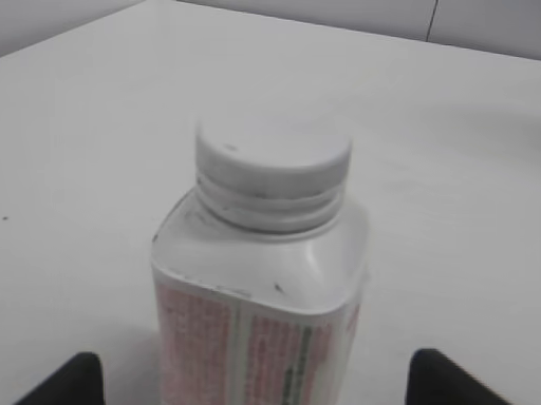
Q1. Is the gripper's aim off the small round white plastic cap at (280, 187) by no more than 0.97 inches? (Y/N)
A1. N

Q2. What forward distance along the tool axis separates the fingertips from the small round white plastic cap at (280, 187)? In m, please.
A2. 0.023 meters.

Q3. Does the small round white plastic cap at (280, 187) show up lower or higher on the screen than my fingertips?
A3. Higher.

